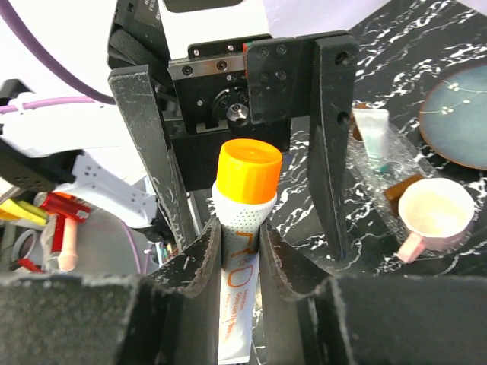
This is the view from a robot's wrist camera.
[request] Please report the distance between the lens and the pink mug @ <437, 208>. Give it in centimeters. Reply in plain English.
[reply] The range from the camera to the pink mug @ <437, 208> is 38.4 cm.
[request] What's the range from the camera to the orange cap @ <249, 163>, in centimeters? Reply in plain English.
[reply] The z-distance from the camera to the orange cap @ <249, 163> is 11.7 cm.
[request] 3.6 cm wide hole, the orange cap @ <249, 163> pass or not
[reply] yes
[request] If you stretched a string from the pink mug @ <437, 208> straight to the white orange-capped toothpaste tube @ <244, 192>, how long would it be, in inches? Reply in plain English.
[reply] Going straight from the pink mug @ <437, 208> to the white orange-capped toothpaste tube @ <244, 192> covers 14.2 in.
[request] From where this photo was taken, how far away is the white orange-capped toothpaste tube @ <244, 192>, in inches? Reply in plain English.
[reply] The distance between the lens and the white orange-capped toothpaste tube @ <244, 192> is 4.8 in.
